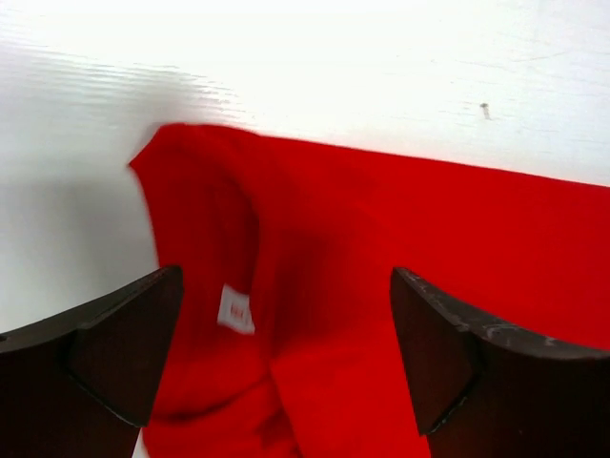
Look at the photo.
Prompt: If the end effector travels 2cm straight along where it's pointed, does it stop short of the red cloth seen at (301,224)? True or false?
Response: true

